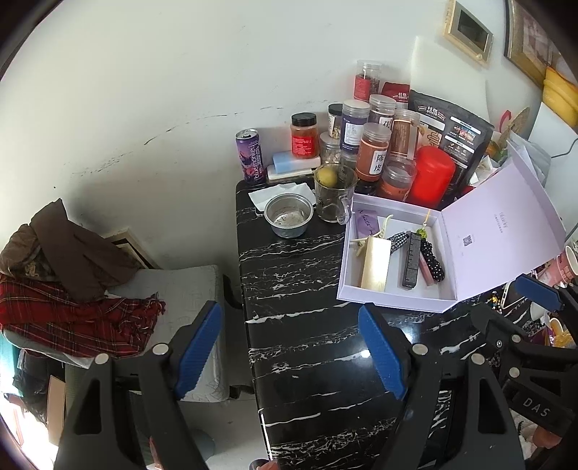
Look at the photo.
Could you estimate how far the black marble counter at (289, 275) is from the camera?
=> approx. 41.8 cm
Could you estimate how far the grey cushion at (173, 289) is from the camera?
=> approx. 71.0 cm
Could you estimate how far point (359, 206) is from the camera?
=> approx. 47.7 cm
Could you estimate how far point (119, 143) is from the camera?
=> approx. 41.1 cm
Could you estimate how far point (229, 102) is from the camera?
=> approx. 42.2 cm
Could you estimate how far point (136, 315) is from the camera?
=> approx. 61.3 cm
